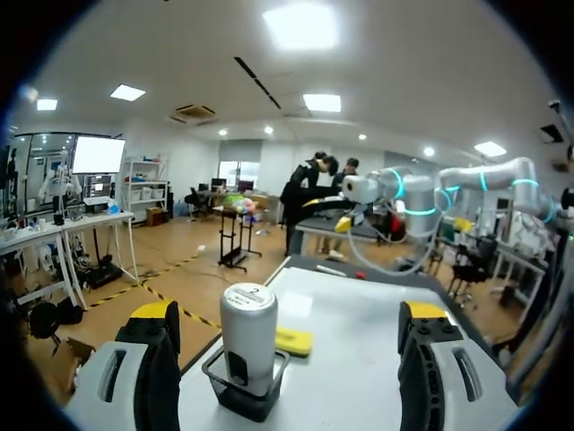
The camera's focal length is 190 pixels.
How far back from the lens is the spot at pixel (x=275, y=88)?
Around 2.42 m.
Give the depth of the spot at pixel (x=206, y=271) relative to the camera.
Around 2.07 m.
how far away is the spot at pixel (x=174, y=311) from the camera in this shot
Around 0.08 m.
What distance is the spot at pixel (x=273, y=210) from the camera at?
Around 4.92 m.
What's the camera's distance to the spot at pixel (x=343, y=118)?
Around 3.31 m.
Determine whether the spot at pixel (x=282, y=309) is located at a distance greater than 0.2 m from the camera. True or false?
True.
